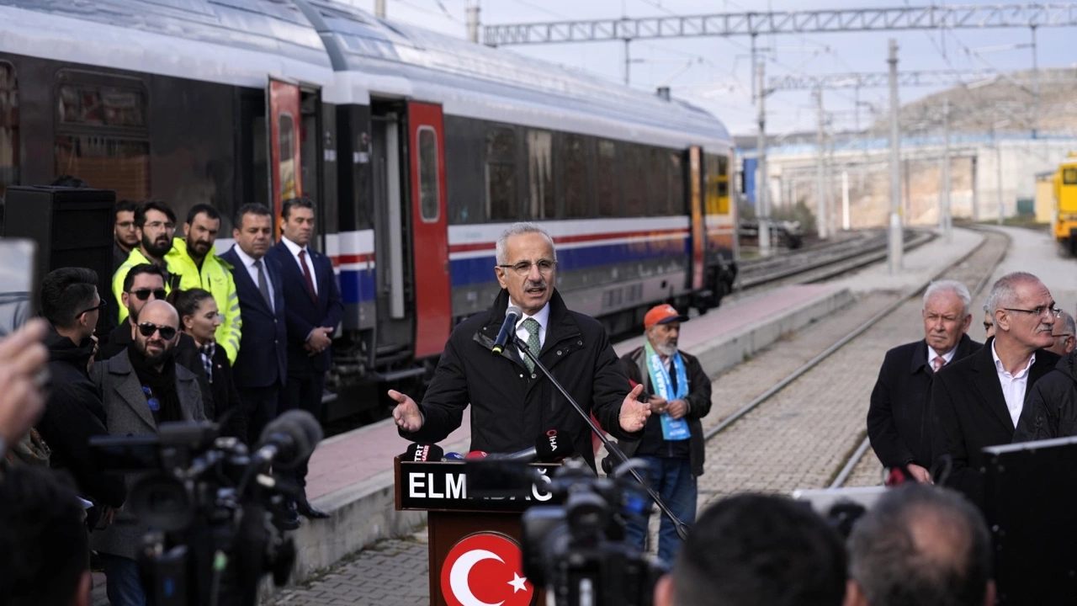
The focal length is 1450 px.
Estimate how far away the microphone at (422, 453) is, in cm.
497.3
